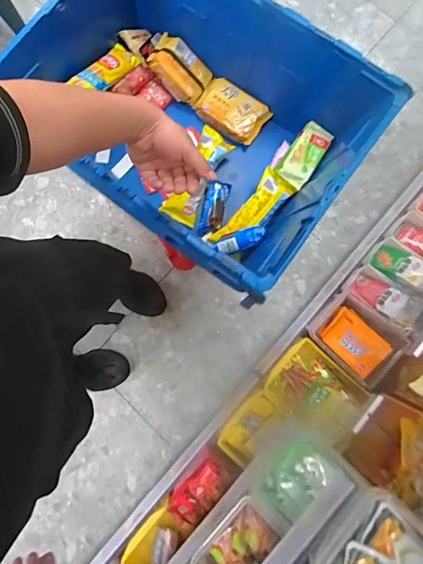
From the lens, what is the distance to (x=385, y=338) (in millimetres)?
1182

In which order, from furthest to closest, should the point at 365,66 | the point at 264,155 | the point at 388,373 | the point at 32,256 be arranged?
the point at 388,373 > the point at 264,155 > the point at 365,66 > the point at 32,256

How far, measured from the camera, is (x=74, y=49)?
815mm

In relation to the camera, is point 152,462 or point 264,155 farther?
point 152,462

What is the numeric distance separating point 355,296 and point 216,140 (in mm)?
591

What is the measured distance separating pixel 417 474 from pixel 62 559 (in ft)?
3.530

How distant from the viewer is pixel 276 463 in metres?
0.880

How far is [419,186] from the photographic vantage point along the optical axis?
1.289m

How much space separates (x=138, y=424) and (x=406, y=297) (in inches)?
33.76

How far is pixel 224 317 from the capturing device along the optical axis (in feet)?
4.528

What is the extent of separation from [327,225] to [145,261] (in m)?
0.613

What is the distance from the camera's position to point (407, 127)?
1.503 meters

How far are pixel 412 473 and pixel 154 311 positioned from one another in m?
0.780

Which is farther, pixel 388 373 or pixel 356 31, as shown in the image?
pixel 356 31

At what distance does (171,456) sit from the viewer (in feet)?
4.524

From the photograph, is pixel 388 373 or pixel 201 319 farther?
pixel 201 319

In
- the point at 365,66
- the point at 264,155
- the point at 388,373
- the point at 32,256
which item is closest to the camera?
the point at 32,256

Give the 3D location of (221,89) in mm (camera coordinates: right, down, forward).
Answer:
(23, -435, 887)

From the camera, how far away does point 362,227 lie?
145.5cm

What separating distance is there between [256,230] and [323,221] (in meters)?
0.657

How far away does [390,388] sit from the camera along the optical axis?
1.140 m

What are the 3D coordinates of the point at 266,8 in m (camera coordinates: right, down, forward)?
(0.098, -0.473, 0.664)

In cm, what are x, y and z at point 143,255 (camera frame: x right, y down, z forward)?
(-22.8, -9.2, 137.3)
